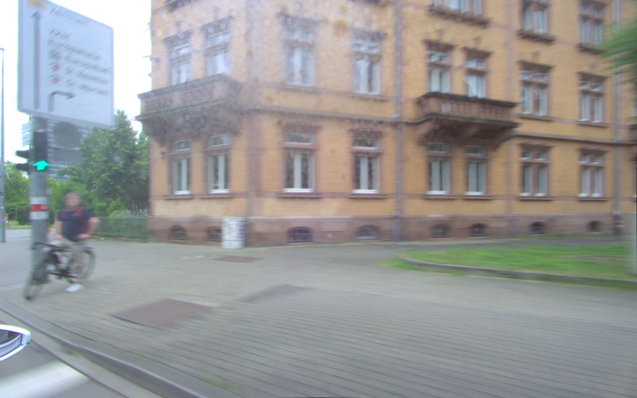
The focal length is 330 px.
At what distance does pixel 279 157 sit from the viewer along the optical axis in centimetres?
1146

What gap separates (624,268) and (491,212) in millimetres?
8280

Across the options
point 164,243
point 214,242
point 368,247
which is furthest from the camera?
point 164,243

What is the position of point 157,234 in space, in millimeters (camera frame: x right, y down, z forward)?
(-6637, 1182, 13351)

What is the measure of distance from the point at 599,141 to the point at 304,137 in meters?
15.2

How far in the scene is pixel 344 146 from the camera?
12.3 metres

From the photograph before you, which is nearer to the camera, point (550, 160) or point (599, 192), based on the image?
point (550, 160)

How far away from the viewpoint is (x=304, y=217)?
11.7 metres

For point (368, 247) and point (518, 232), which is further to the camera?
point (518, 232)

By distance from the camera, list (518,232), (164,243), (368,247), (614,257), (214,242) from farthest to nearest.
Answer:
(518,232)
(164,243)
(214,242)
(368,247)
(614,257)

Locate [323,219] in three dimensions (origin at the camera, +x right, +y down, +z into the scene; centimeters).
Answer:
(19, 49, 1192)

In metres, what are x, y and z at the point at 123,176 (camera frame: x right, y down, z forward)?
(-21.23, -3.00, 35.34)

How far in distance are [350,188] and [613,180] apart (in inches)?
597

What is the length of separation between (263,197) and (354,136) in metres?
4.19

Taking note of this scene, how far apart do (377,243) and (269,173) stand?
4693mm

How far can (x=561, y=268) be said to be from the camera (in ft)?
21.2

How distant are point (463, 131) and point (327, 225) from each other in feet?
22.2

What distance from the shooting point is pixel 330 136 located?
12074mm

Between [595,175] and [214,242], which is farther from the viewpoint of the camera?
[595,175]

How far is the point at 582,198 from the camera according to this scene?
640 inches

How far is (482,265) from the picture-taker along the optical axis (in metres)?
6.74

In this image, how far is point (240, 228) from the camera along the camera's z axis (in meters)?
11.1

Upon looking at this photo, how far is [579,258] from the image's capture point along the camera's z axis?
7.96m
